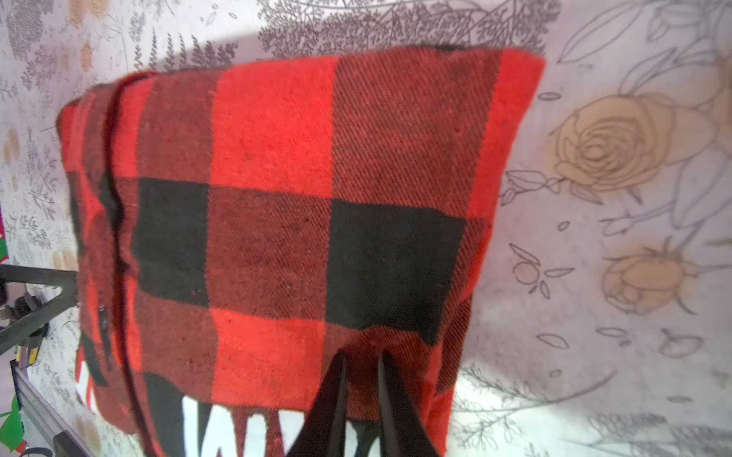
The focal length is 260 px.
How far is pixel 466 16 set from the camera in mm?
90

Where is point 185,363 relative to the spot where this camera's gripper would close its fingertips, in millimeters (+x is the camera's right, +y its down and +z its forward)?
(-72, 4, 12)

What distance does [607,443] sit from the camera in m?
0.085

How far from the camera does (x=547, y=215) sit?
0.086m

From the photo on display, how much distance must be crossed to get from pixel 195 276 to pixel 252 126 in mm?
58

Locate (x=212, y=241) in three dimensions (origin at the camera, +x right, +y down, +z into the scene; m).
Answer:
(-0.054, 0.006, 0.093)

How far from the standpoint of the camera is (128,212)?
10.5 centimetres

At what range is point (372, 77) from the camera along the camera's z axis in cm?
7.5

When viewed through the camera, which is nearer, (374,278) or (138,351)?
(374,278)

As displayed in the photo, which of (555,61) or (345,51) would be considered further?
(345,51)

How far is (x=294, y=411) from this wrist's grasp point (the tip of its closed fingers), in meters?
0.030

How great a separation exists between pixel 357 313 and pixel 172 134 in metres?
0.090

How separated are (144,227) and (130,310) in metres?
0.041

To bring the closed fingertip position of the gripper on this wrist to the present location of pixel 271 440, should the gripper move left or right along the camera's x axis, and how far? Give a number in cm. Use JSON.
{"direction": "left", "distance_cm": 3.5}

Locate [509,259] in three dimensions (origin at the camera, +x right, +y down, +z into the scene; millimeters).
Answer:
(53, 12, 92)

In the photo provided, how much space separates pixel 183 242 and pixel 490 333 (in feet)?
0.397

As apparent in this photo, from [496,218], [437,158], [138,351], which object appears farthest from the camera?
[138,351]

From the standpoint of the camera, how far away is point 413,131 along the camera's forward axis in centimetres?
7.2

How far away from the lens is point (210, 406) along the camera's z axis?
0.106 m

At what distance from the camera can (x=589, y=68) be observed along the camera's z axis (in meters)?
0.077

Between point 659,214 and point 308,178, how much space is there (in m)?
0.104

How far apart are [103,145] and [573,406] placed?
20.0cm

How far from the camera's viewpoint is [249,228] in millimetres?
89

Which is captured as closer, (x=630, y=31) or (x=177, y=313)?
(x=630, y=31)

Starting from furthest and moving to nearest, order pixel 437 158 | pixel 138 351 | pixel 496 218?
1. pixel 138 351
2. pixel 496 218
3. pixel 437 158

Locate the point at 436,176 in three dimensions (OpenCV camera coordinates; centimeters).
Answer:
(2.1, -1.2, 7.3)

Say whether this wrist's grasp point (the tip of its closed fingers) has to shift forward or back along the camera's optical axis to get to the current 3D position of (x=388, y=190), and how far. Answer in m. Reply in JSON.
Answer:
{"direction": "back", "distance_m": 0.019}
